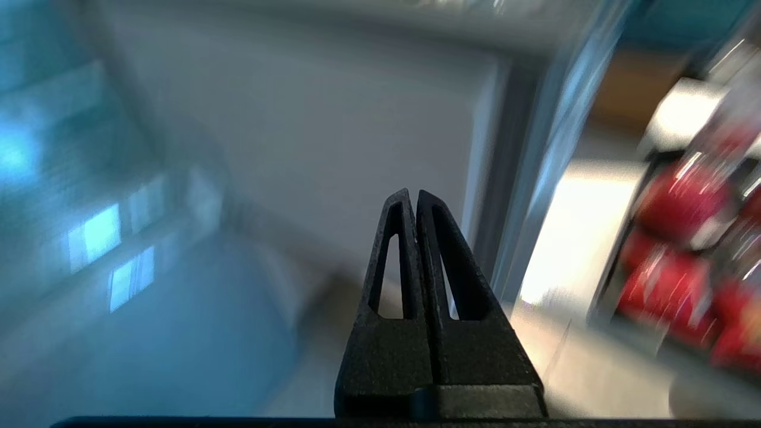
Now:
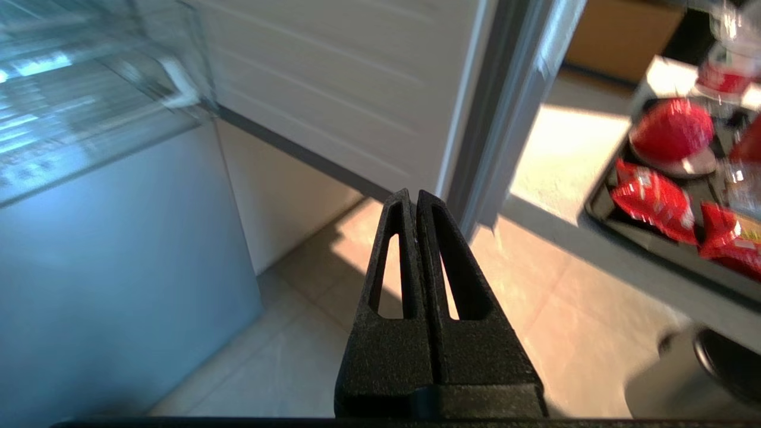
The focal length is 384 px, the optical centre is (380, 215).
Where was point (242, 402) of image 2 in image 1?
out of view
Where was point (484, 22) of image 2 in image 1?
[473, 189]
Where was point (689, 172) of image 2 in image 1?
[698, 240]
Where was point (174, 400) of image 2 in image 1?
out of view
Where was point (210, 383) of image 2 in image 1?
out of view
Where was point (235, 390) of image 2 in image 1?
out of view
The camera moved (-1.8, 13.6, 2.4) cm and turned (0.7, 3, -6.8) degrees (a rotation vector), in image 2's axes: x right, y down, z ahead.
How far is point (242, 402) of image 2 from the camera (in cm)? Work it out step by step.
In image 1: out of view, so can't triangulate
Depth by eye ≈ 106.7 cm
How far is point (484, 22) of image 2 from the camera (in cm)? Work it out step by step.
In image 1: (473, 189)
Lens distortion: small
Corrected for the turn = (473, 189) rotated by (-0.7, -3, 6.8) degrees = (454, 204)
Parallax in y = 204 - 22 = 182 px
Pixels from centre = 204 - 215 = -11 px
Depth = (focal length · move down - pixels from centre · move ahead) / parallax = (384 · 13.6 - (-11) · 2.4) / 182 = (5222.4 - (-26.4)) / 182 = 5248.8 / 182 = 28.8 cm
